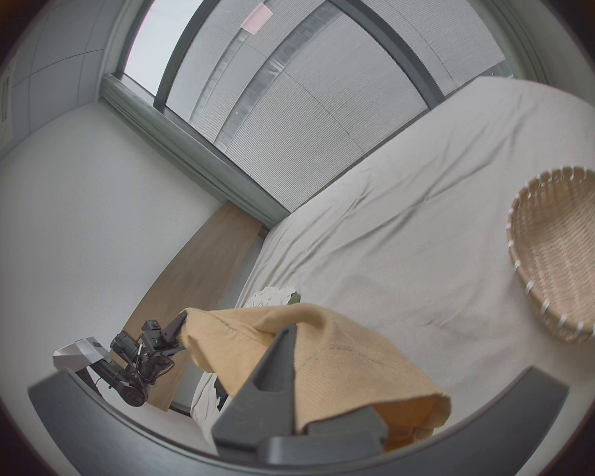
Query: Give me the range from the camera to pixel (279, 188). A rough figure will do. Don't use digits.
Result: one thousand three hundred eighty millimetres
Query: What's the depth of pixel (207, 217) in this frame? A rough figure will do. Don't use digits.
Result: one thousand two hundred eighty-eight millimetres
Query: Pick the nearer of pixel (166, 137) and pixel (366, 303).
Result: pixel (366, 303)
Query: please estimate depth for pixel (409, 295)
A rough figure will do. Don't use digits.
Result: two hundred eighty-eight millimetres
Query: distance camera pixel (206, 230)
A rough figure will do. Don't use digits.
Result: one thousand one hundred fifty-one millimetres
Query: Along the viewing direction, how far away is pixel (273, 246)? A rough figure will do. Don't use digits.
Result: one thousand one hundred thirty-eight millimetres
